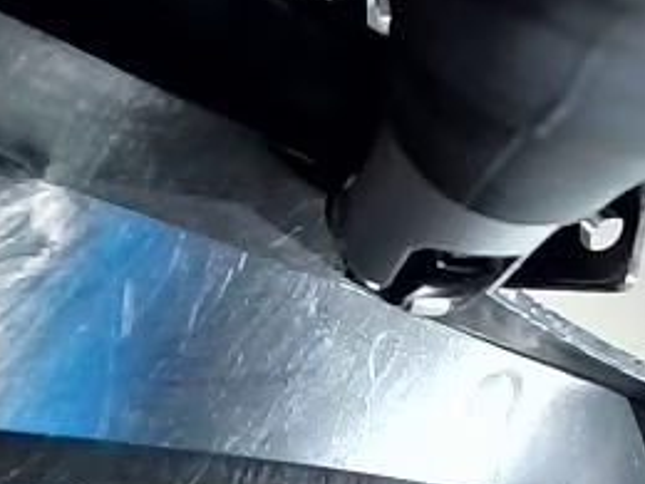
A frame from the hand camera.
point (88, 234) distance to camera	11 cm
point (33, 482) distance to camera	12 cm
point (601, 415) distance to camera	17 cm
